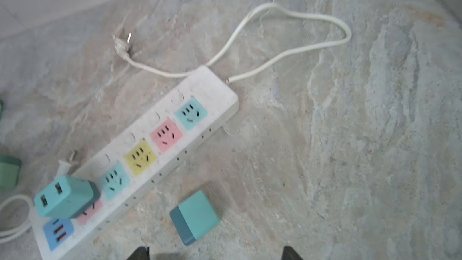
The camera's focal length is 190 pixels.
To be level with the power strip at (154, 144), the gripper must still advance 16.9 centimetres.
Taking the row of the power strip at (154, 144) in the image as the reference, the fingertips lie below it.
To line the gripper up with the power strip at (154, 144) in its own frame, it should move 7.9 centimetres to the left and 2.8 centimetres down.
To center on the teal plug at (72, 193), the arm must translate left.
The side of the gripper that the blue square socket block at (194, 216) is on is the left.
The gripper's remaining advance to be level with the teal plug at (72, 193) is 10.6 centimetres.
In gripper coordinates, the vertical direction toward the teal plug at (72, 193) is down.
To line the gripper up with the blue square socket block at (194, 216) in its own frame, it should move 2.1 centimetres to the left and 7.8 centimetres down.
